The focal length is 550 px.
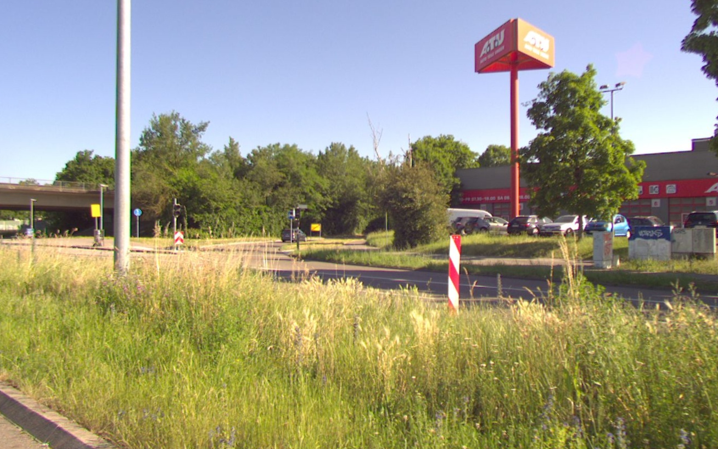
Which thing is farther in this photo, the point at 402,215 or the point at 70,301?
the point at 402,215

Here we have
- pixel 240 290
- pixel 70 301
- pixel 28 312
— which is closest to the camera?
pixel 240 290

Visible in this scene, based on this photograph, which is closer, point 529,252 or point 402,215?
point 529,252

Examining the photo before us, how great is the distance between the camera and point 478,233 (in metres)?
37.2

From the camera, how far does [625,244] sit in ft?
87.0

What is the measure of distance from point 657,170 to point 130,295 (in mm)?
53318

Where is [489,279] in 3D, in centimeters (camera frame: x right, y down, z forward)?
(451, 182, 1885)

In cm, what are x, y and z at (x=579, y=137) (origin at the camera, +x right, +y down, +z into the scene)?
(1065, -407, 2620)

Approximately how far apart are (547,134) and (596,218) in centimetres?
543

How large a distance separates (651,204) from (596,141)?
3841cm

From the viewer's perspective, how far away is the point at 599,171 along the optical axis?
25513mm

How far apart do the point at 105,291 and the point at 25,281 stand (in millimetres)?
3280

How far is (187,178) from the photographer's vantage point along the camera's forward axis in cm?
7434

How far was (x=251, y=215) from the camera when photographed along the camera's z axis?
245ft

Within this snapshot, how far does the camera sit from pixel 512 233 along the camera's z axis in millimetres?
34583

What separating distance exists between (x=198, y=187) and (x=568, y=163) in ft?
180

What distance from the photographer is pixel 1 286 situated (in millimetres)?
9673

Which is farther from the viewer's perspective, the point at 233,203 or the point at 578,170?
the point at 233,203

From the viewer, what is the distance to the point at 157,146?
7376 centimetres

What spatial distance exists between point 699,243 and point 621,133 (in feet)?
23.5

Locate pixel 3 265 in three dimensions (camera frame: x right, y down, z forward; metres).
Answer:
(-6.47, 0.73, 10.04)

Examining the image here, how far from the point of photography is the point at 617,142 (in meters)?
27.3

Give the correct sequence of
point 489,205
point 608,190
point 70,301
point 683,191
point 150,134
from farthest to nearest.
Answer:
point 150,134 → point 489,205 → point 683,191 → point 608,190 → point 70,301
